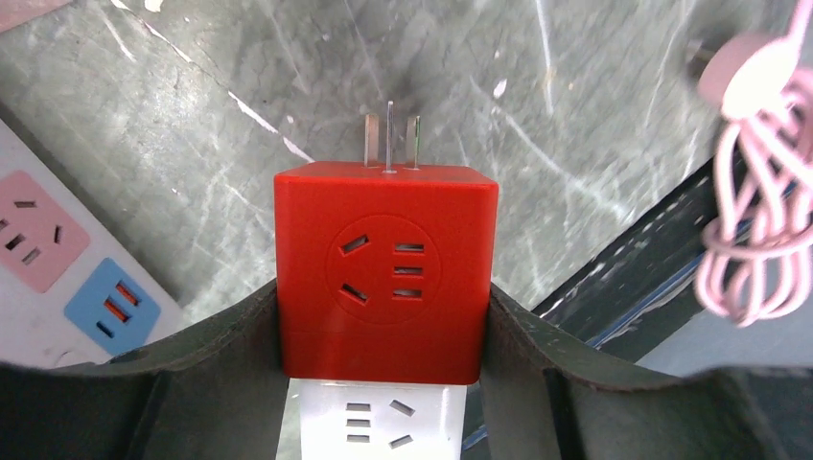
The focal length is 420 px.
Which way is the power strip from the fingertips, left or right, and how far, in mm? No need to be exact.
left: 118
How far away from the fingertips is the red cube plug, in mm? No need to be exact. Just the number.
37
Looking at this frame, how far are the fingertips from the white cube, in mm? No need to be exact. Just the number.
46
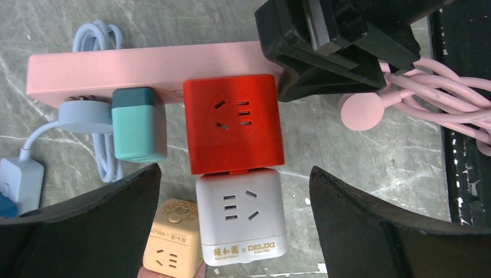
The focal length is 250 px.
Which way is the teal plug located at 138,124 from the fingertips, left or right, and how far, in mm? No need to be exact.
left: 60
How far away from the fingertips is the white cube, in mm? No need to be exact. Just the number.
34
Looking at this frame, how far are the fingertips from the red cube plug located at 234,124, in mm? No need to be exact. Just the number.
28
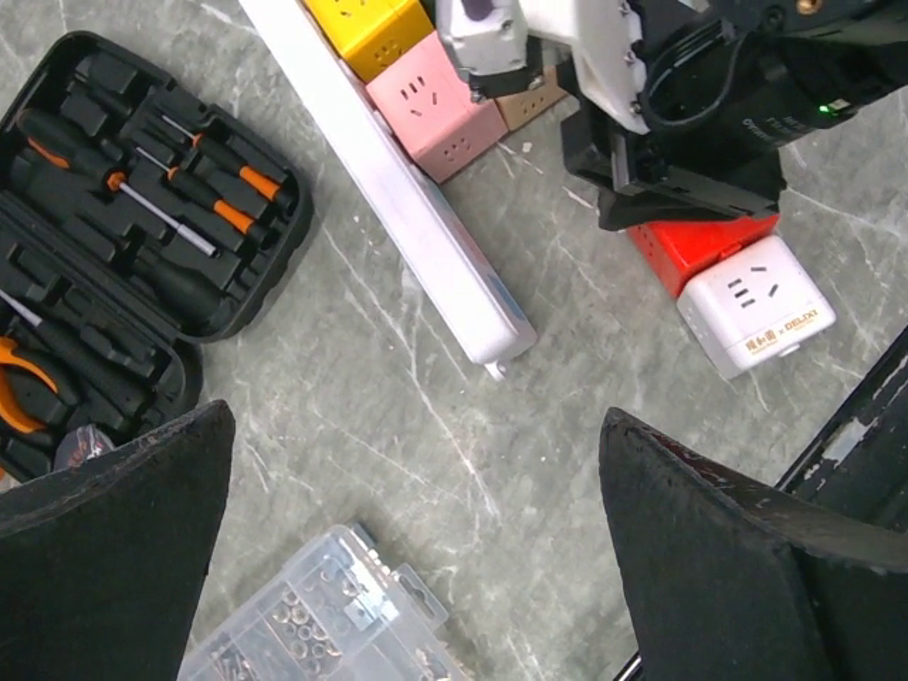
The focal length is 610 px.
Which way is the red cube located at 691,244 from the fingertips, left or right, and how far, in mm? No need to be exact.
right: 139
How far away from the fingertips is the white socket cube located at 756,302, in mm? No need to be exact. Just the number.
250
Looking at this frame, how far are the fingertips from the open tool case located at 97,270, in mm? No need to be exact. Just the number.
384
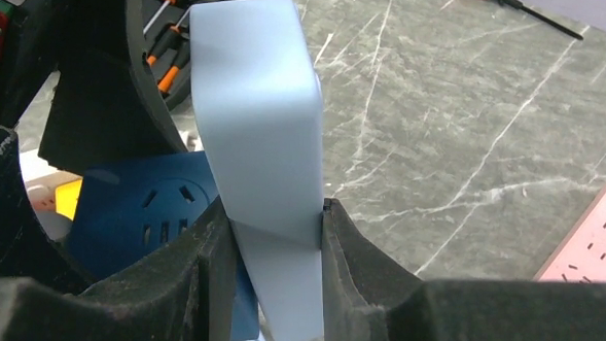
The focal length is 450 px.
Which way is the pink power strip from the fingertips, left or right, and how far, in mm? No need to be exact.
right: 276
